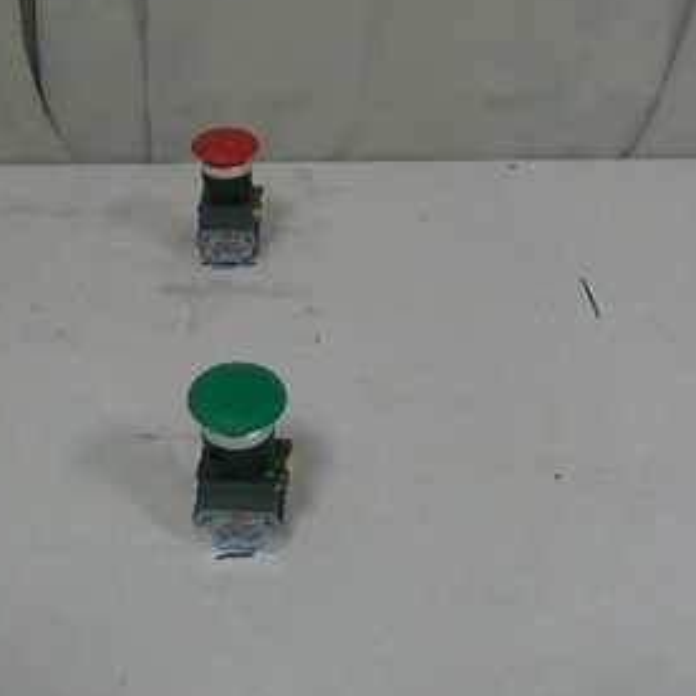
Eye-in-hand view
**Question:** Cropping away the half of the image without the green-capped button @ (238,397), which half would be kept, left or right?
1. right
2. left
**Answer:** 2

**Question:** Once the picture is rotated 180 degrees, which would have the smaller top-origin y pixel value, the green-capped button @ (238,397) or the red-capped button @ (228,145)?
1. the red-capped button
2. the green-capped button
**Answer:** 2

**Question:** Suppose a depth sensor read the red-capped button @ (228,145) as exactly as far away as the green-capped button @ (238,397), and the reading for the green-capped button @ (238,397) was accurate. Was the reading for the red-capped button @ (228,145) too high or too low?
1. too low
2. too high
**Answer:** 1

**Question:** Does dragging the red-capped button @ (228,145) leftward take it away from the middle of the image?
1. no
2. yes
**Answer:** 2

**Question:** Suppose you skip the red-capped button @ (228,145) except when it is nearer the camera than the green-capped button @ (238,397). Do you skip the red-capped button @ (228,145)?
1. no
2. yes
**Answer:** 2

